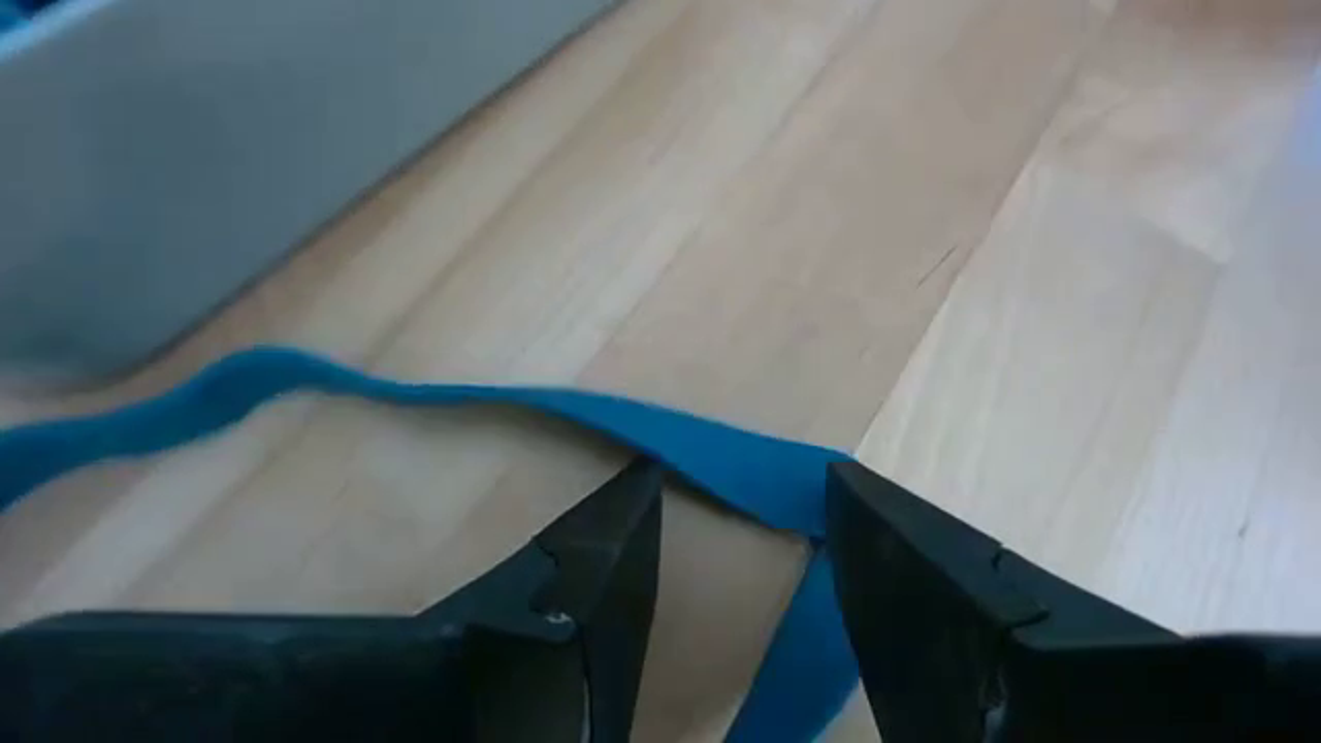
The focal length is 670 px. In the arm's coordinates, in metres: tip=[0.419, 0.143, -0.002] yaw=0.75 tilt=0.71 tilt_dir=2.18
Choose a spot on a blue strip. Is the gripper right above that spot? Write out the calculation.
Blue strip: pixel (758, 471)
Going straight down, the gripper lands at: (728, 495)
Error right in the picture ≈ 0.006 m
Error up in the picture ≈ 0.004 m
Picture right, in the arm's axes = (cos(yaw), sin(yaw)) = (cos(0.75), sin(0.75)) = (0.732, 0.682)
Picture up, in the arm's axes = (-sin(yaw), cos(yaw)) = (-0.682, 0.732)
Move = error right × picture right + error up × picture up = 0.006 × (0.732, 0.682) + 0.004 × (-0.682, 0.732) = (0.002, 0.007) m
New position = tip + move = (0.419, 0.143) + (0.002, 0.007) = (0.421, 0.150) m
Distance to move = √(0.002² + 0.007²) = 0.007 m
Lined up (within 0.02 m)? 0.007 < 0.02, so yes
